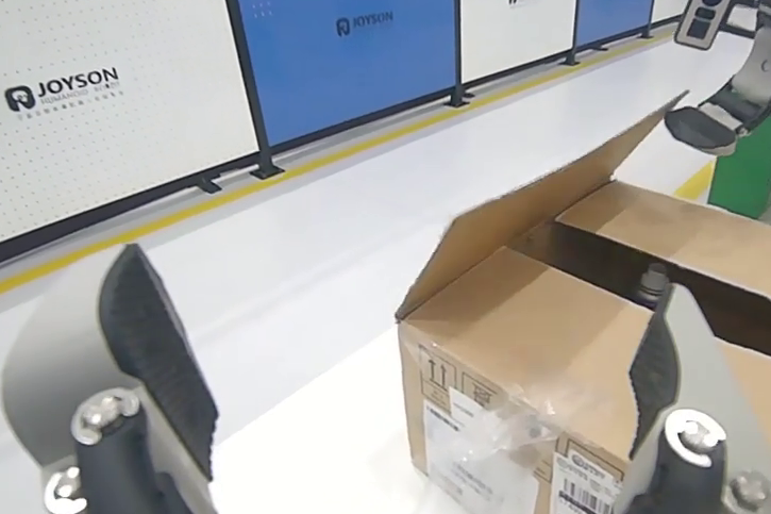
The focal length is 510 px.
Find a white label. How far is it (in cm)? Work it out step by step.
Pixel: (464, 458)
Endpoints: (423, 414), (533, 508)
Size in pixels = sqrt((533 - 423)^2 + (508 - 414)^2) = 145 px
Physical size: about 9.9 cm
Depth = focal length * physical size / size in pixels = 510 * 9.9 / 145 = 34.8 cm
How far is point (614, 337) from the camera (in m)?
0.319
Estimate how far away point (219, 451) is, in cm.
46.0
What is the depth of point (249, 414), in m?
1.307
